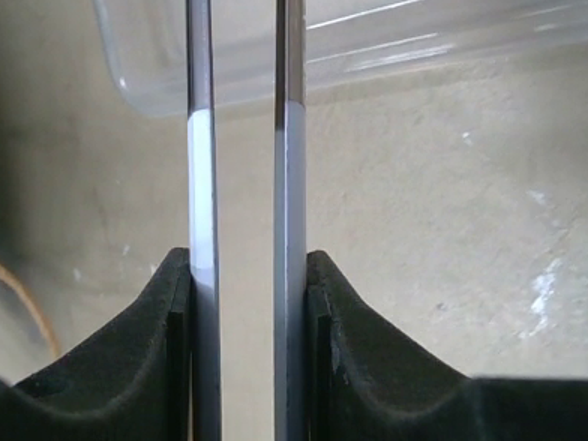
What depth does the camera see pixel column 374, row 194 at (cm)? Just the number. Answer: 23.0
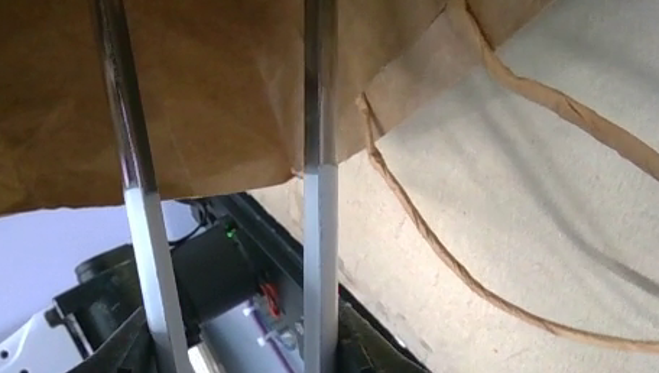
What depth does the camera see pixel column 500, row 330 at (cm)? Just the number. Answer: 25.3
